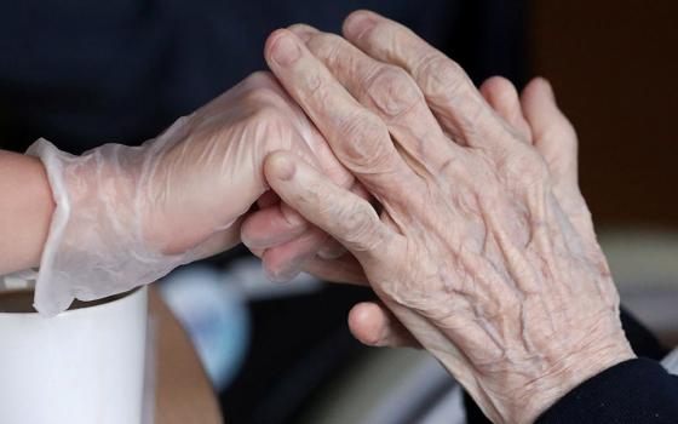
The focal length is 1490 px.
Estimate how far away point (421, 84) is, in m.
0.76
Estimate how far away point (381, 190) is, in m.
0.74
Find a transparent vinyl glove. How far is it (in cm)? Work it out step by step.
Location: (167, 194)
Endpoints: (39, 271), (305, 116)
Size in the image = √((305 - 39)² + (271 - 116)²) = 308 px
Real size ≈ 14.5 cm
Depth = focal length · real size / size in the image = 1490 · 14.5 / 308 = 70.1 cm
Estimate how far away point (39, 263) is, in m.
0.68
